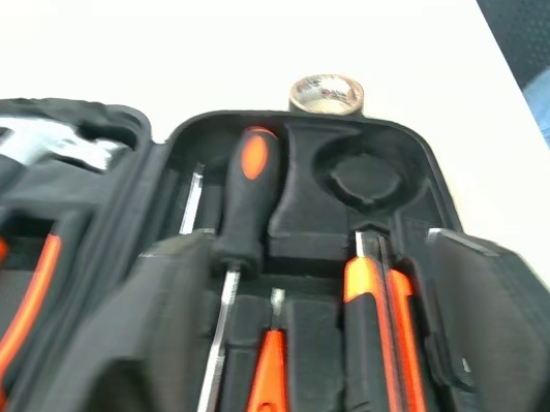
(1) what is distance of point (x=4, y=334) to the camera
Measure in centimeters. Digits only.
Solution: 15.3
(2) Quick one: depth of point (x=8, y=151)? Measure in centimeters. Digits only.
Solution: 21.8
(3) For this image, is point (x=488, y=270) less than 5 centimeters away from the camera? Answer yes or no.
Solution: no
(4) What is the depth value of point (x=57, y=161)? Measure in centimeters. Digits only.
Solution: 21.4
